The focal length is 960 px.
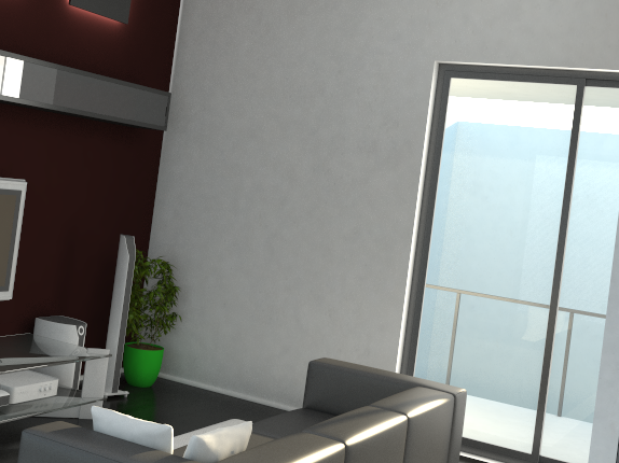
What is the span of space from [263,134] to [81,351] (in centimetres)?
227

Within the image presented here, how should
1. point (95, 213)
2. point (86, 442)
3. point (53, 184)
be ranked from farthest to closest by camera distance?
point (95, 213) → point (53, 184) → point (86, 442)

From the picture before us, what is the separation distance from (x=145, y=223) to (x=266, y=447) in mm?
4304

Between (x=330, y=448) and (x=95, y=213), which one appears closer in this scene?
(x=330, y=448)

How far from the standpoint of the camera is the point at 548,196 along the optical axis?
6.62 meters

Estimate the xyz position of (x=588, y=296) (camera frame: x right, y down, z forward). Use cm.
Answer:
(184, 42, 653)

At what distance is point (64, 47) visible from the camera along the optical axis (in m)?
6.60

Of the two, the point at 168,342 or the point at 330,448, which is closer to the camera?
the point at 330,448

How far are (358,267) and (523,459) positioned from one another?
1.71 metres

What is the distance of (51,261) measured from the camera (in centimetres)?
682

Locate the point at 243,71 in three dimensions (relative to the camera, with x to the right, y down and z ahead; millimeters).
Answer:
(-527, -1275, 7539)

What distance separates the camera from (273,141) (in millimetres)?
7411

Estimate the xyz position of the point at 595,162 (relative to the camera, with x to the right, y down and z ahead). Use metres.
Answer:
(1.90, -0.47, 6.52)

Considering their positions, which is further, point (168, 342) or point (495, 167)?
point (168, 342)

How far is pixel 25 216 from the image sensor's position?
6502 millimetres

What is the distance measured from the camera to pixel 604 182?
6492 millimetres

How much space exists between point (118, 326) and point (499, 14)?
11.5ft

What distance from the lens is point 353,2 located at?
714 cm

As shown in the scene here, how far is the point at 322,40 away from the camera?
23.8ft

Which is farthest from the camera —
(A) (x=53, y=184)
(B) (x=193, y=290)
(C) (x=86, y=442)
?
(B) (x=193, y=290)

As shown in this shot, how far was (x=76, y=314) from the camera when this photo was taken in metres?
7.16

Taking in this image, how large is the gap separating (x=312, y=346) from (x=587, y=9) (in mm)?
3079

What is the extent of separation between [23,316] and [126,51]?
2167 mm
